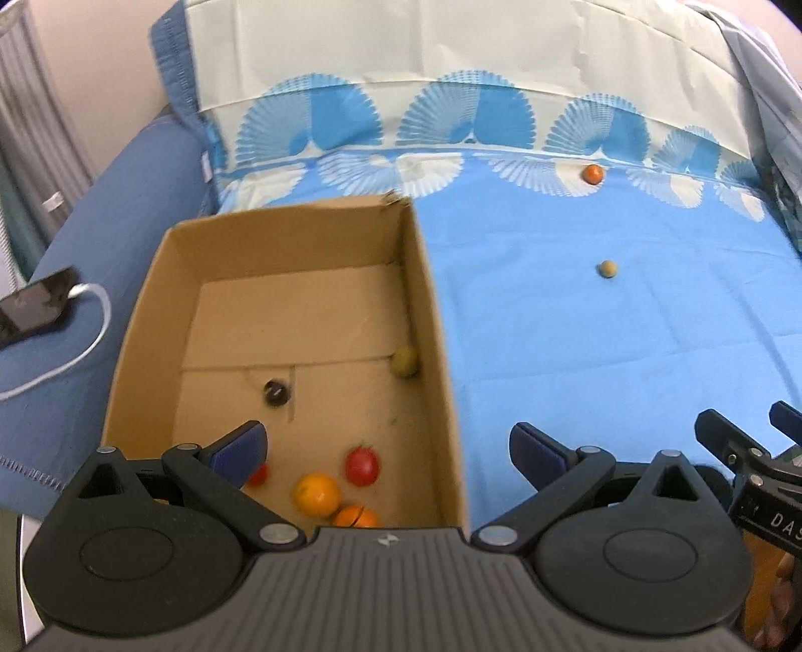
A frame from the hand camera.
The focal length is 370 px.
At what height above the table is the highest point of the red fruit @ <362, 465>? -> around 2.4 in
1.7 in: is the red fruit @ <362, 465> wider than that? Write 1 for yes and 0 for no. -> 0
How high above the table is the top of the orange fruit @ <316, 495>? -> around 2.7 in
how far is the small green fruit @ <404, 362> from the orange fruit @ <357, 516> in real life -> around 6.0 in
